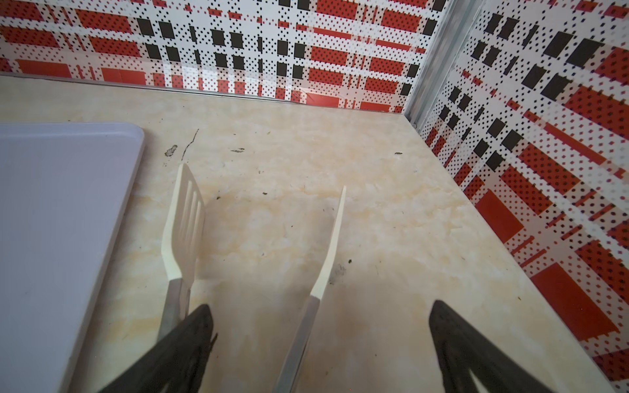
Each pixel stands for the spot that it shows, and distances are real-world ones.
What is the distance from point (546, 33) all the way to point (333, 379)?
1.358 feet

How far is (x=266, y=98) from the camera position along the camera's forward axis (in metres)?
0.437

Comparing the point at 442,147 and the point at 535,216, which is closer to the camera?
the point at 535,216

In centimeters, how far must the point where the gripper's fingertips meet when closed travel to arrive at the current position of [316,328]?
7.9

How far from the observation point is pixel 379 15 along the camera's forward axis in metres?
0.373

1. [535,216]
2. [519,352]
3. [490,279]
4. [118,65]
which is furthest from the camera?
[118,65]

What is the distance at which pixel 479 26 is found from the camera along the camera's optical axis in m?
0.351

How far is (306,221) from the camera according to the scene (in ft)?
0.732

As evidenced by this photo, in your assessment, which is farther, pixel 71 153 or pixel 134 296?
pixel 71 153

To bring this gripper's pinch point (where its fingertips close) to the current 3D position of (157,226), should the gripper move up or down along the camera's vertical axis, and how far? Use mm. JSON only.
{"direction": "up", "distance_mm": 22}

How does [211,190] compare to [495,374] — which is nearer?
[495,374]

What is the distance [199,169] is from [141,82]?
0.289 m

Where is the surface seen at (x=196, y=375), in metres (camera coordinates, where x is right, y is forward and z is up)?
(-0.047, 0.084, -0.066)

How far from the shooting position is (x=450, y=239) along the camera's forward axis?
238mm

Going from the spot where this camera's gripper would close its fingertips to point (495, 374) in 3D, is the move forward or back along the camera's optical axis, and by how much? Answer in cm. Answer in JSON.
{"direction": "back", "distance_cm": 3.7}

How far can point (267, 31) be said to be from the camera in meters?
0.376

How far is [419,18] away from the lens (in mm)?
380

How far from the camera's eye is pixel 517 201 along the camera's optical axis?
0.294 metres

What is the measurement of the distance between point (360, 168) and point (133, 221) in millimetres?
249

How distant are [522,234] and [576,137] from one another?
0.120 meters

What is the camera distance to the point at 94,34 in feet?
1.148

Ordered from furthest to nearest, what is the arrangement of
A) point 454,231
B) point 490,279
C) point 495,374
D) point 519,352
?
point 454,231 → point 490,279 → point 519,352 → point 495,374

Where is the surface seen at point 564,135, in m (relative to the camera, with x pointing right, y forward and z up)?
(0.278, 0.248, 0.059)

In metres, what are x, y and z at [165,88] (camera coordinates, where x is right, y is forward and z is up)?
(-0.283, 0.407, 0.179)

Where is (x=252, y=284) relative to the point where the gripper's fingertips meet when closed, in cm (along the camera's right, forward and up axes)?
(-5.1, 8.0, -1.8)

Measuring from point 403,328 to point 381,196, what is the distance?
0.441 ft

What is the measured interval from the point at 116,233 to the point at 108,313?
6.0 centimetres
